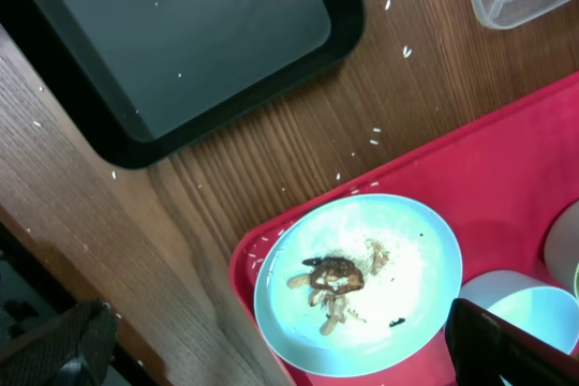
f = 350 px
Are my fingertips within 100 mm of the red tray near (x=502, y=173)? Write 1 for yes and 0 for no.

0

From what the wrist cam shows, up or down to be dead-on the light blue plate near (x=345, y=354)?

down

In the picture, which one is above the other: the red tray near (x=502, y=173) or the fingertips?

the red tray near (x=502, y=173)

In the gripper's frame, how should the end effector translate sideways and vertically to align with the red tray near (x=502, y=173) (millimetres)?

194 to the right and 45 down

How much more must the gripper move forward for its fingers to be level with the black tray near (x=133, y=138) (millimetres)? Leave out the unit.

172

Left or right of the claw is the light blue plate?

right

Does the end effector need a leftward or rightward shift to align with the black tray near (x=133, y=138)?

left

